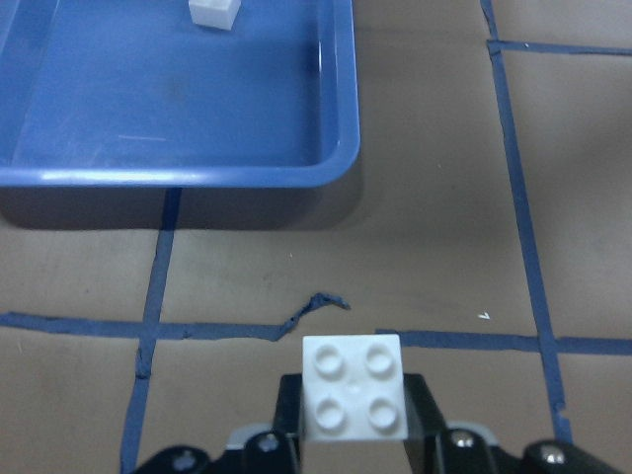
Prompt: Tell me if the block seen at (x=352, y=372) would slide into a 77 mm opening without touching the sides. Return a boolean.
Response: True

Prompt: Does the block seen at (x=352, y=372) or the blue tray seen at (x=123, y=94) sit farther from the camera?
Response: The blue tray

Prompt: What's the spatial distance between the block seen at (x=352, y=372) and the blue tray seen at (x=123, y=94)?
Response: Roughly 11.7 in

